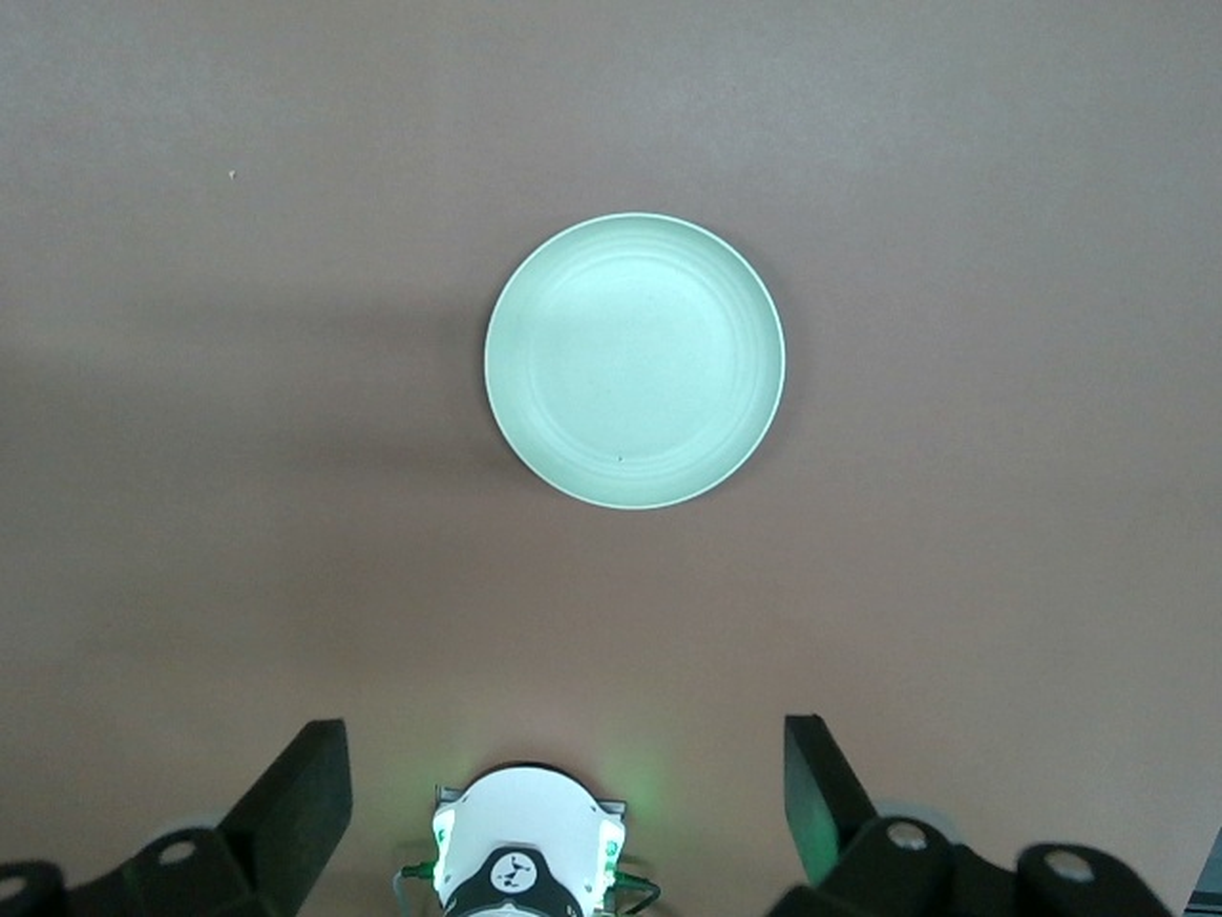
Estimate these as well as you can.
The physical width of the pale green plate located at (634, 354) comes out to 225 millimeters.
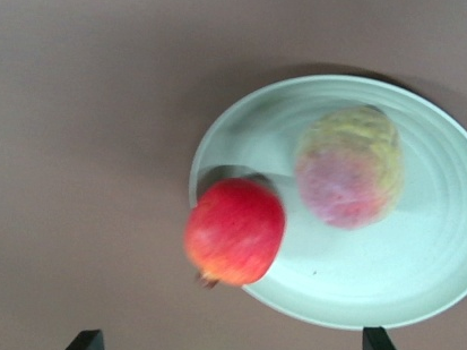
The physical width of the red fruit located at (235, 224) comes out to 69 millimeters.
